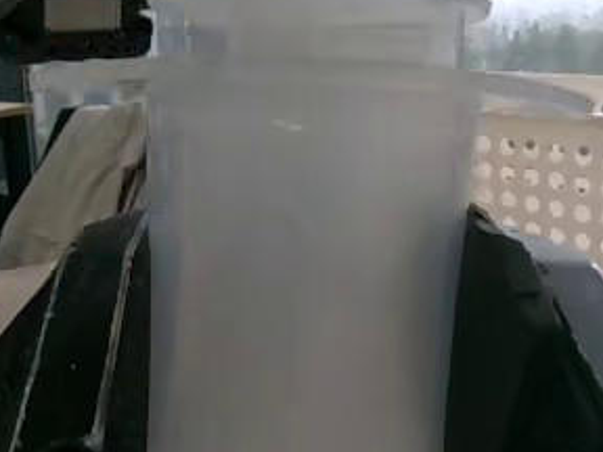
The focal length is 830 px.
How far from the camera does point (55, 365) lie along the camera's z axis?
66 millimetres

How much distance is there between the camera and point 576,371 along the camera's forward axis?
0.227 feet

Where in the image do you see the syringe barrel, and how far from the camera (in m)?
[300,329], 0.083 m

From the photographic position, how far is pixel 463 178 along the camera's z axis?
88mm

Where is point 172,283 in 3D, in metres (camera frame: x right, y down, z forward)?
(-0.014, 0.006, 0.087)

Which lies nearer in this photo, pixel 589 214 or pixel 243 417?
pixel 243 417

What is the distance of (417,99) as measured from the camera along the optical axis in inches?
3.19

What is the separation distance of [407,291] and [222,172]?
0.02 meters

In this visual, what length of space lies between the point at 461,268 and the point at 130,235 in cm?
3.6

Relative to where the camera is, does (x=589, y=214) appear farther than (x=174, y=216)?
Yes

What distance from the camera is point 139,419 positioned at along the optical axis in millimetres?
78

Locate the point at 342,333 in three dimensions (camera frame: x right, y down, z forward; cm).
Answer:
(0.4, 1.1, 8.4)

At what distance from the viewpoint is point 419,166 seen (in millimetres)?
83

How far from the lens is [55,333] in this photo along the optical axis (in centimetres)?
7.1

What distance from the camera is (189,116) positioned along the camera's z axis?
82 mm
